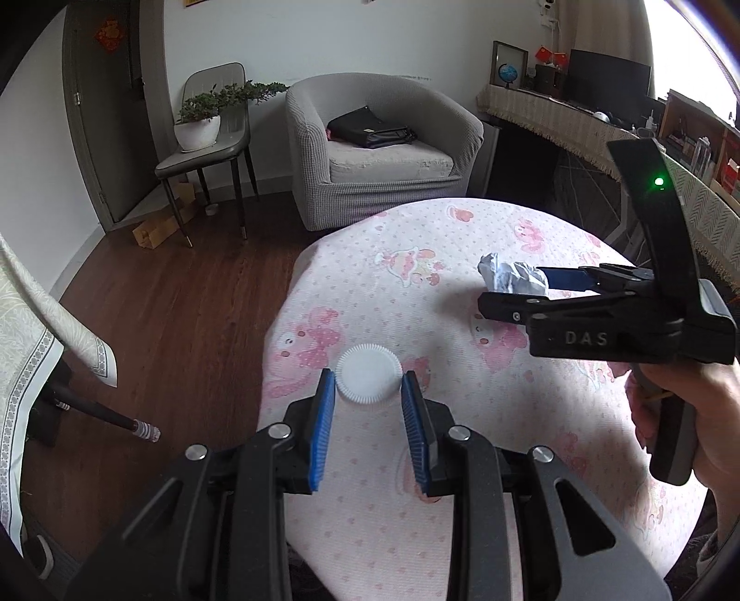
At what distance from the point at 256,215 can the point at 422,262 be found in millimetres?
1323

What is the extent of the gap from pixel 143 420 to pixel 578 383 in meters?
0.97

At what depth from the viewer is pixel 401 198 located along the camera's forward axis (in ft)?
3.29

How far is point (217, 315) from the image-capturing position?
881 mm

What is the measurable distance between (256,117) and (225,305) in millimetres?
996

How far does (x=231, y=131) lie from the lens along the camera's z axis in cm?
107.2

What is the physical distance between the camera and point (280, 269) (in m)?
1.04

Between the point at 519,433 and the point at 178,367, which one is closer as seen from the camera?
the point at 519,433

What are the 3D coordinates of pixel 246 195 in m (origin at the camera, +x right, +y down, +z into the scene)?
(-0.711, -0.655, 1.477)

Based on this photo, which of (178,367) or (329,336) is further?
(178,367)

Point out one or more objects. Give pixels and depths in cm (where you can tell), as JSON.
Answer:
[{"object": "white ridged plastic cap", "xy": [368, 375], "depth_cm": 12.7}, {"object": "grey armchair", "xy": [379, 152], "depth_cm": 94.2}, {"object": "sideboard", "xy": [601, 125]}, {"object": "black bag", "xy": [370, 129], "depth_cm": 100.1}, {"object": "ball", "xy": [511, 274], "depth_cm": 18.9}, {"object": "potted plant", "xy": [203, 120], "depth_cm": 84.3}]

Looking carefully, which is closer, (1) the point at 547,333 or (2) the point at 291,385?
(1) the point at 547,333

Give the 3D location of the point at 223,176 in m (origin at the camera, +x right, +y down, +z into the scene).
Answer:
(-0.833, -0.752, 1.371)

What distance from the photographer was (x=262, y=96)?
0.95 m

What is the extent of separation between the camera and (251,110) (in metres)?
1.10

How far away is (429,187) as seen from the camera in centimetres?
99.9

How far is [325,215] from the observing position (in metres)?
0.98

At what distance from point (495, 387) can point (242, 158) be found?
5.323 ft
